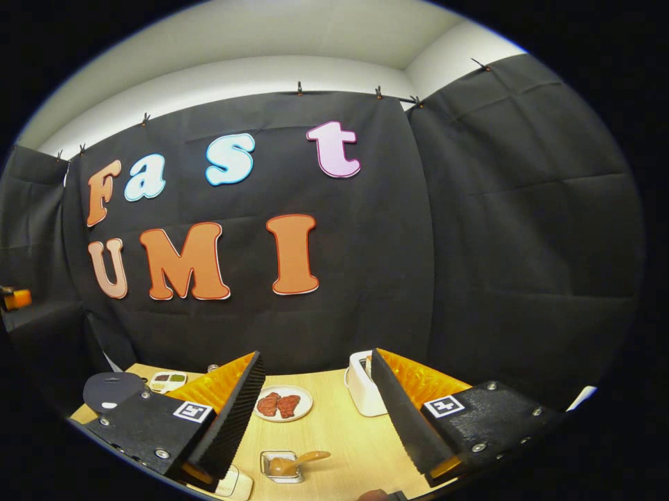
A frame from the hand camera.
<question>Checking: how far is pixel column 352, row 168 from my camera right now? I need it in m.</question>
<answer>0.792</answer>
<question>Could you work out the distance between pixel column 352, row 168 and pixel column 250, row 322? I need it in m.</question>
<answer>0.762</answer>
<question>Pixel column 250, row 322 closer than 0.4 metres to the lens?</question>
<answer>no</answer>
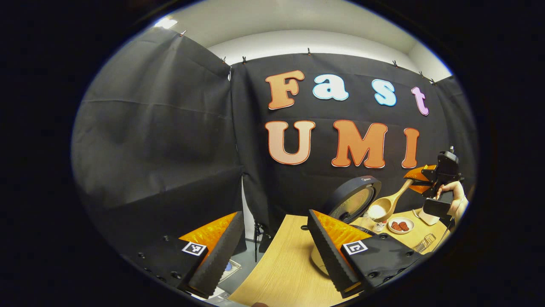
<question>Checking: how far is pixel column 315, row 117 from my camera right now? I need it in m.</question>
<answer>0.781</answer>
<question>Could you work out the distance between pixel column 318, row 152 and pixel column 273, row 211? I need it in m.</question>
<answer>0.672</answer>
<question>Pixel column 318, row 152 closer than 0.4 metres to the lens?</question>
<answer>no</answer>
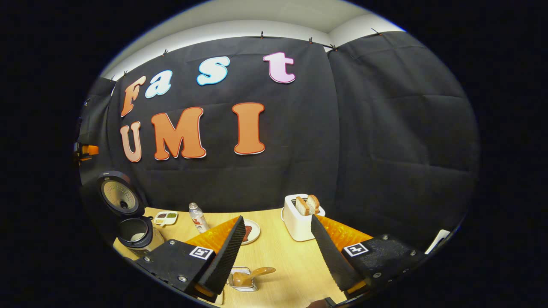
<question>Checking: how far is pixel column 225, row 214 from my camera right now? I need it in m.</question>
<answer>0.687</answer>
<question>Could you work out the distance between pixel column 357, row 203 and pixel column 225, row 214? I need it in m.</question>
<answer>0.787</answer>
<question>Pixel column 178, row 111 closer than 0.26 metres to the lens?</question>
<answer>no</answer>
